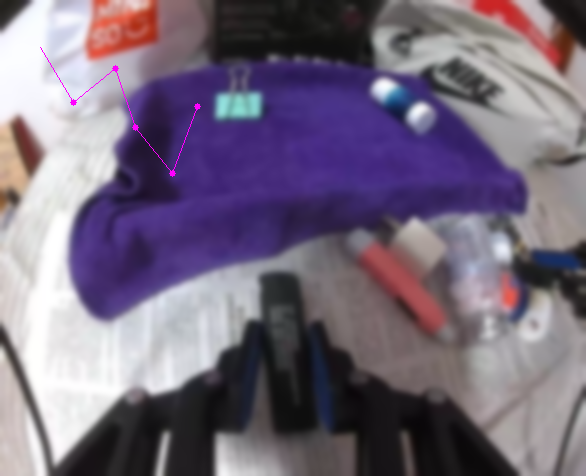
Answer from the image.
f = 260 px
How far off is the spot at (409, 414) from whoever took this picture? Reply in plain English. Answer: It's about 5.9 centimetres away.
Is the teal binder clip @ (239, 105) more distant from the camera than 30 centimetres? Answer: No.
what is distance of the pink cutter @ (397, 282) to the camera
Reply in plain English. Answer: Roughly 13.3 centimetres.
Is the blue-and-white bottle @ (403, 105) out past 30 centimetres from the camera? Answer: No.
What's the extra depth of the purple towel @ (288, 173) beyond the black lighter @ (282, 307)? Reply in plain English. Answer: Around 6.1 centimetres, I think.
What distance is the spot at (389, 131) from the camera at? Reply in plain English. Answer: Close to 23.4 centimetres.
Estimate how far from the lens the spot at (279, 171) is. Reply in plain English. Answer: Its depth is about 18.1 centimetres.
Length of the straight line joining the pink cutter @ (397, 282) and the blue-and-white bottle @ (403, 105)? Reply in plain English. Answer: approx 20.4 centimetres
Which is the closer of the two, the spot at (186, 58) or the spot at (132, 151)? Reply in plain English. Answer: the spot at (132, 151)
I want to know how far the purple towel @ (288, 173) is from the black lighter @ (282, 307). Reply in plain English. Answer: They're about 10.0 centimetres apart.
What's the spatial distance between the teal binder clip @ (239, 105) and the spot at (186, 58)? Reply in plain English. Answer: About 15.1 centimetres apart.
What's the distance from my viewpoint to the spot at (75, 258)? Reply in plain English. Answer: Roughly 9.8 centimetres.
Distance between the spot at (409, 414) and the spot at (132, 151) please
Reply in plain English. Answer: Best guess: 20.5 centimetres.
